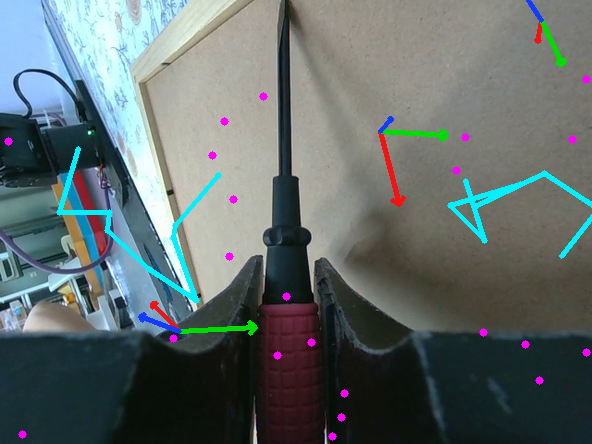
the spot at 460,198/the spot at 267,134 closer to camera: The spot at 460,198
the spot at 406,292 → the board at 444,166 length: 0.048 metres
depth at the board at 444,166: 0.103 metres
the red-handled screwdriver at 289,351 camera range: 0.105 metres
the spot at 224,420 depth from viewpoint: 0.066 metres
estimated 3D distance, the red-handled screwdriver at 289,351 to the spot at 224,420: 0.040 metres
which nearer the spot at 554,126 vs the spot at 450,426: The spot at 450,426
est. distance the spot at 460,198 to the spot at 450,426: 0.080 metres
